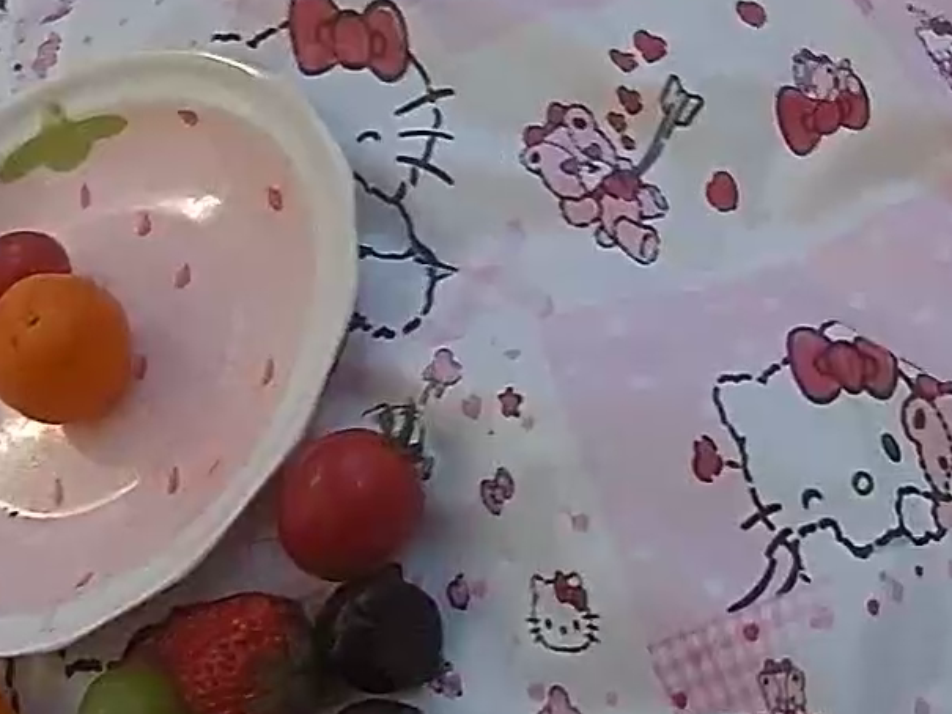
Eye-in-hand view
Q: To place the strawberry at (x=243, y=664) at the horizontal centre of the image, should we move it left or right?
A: right
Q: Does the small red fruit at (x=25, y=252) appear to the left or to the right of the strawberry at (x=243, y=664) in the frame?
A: left
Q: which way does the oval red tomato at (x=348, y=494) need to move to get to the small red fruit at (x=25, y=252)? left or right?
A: left
